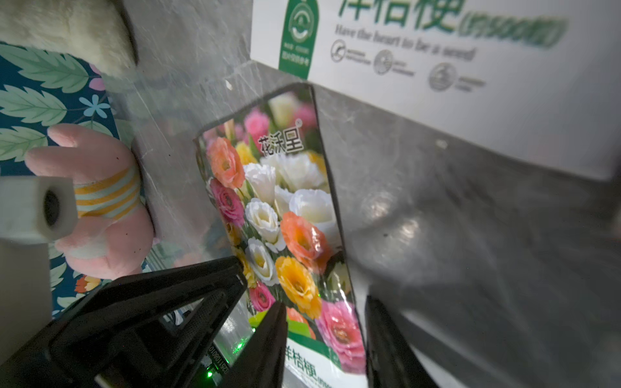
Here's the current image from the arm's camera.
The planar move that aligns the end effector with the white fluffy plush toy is eighteen centimetres to the left and eleven centimetres up.
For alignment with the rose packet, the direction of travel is left.
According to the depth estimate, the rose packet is eleven centimetres from the camera.
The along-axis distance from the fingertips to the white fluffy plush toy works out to thirteen centimetres.
